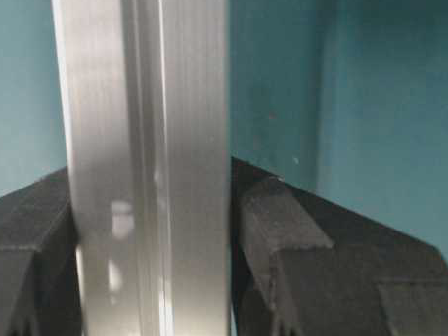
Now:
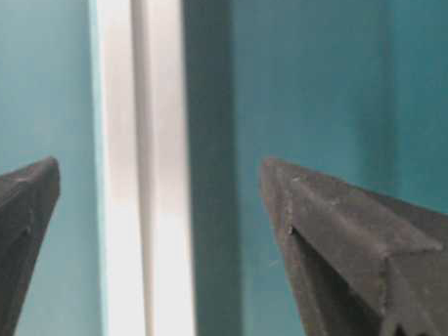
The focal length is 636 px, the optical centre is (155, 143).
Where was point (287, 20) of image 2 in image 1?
out of view
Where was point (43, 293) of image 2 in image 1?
hidden
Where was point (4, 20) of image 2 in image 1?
out of view
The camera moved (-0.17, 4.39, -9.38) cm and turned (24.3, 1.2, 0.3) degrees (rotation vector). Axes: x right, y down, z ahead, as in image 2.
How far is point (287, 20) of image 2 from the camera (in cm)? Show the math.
Match in image 1: out of view, so can't triangulate
Estimated depth ≈ 27.5 cm
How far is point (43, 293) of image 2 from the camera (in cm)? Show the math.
Match in image 1: hidden, so can't triangulate
Estimated depth ≈ 28.1 cm
